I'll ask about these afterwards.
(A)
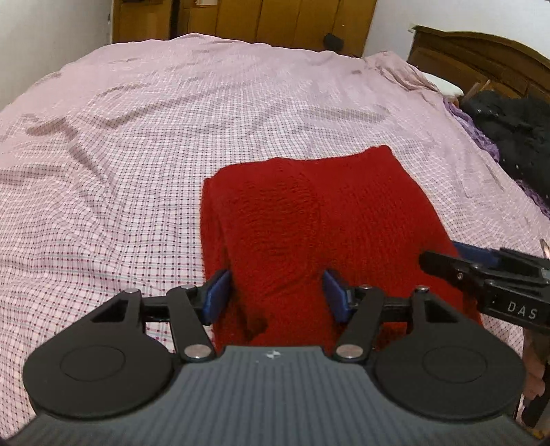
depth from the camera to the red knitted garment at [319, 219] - 172mm
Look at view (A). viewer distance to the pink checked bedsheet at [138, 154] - 314mm
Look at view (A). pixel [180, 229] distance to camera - 236mm
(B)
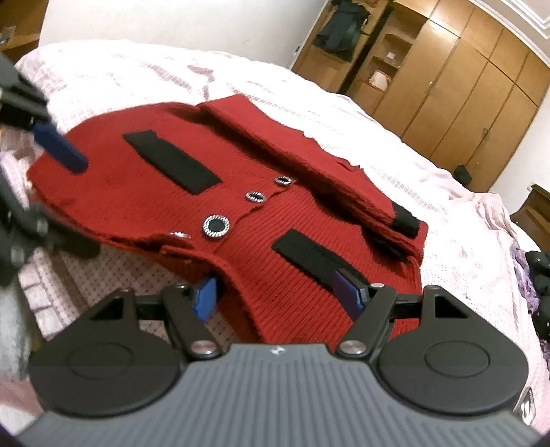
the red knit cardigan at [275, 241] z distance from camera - 228mm
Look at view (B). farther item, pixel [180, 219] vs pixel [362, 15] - pixel [362, 15]
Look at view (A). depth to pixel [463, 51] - 1053mm
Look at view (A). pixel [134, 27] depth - 2112mm
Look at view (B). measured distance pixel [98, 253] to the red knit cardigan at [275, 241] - 161mm
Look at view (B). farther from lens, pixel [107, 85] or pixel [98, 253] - pixel [107, 85]
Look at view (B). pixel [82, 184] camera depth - 177mm
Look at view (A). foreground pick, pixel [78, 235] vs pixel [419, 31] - pixel [78, 235]
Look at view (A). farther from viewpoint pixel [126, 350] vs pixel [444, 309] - pixel [444, 309]
